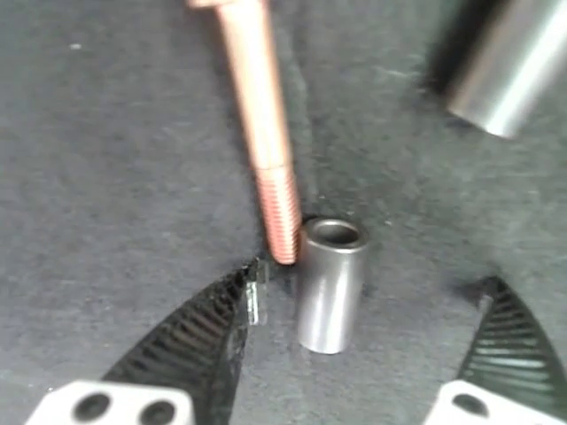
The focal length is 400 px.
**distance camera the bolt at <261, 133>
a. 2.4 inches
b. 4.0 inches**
b. 4.0 inches

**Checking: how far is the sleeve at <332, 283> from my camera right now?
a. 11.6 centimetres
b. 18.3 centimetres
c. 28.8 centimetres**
a. 11.6 centimetres

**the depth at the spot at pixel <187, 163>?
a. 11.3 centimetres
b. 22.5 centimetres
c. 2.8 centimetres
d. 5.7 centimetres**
a. 11.3 centimetres

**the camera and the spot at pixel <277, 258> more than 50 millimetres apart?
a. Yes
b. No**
a. Yes

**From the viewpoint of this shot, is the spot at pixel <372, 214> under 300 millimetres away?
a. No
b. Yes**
b. Yes

